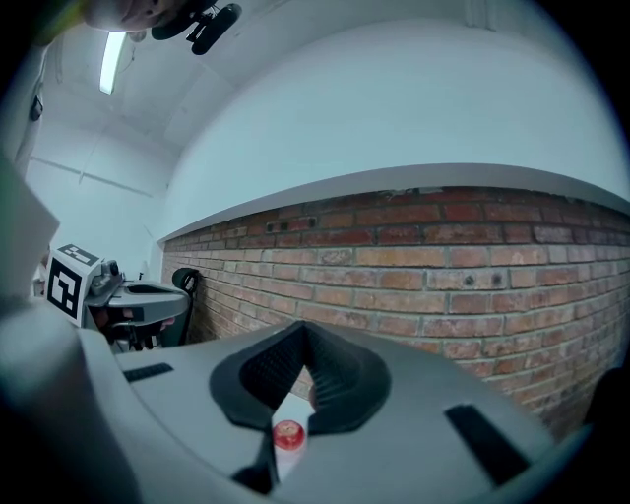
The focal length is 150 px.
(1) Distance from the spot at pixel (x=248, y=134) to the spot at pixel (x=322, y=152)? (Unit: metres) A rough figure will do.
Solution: 0.50 metres.
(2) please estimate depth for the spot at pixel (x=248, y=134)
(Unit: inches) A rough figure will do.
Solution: 23 inches.
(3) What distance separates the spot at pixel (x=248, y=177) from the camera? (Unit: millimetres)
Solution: 487 millimetres.
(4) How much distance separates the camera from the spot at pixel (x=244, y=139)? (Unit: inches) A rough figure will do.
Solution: 23 inches.
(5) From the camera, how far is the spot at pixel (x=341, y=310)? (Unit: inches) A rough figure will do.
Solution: 16 inches.
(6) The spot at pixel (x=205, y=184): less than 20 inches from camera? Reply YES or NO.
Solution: NO.
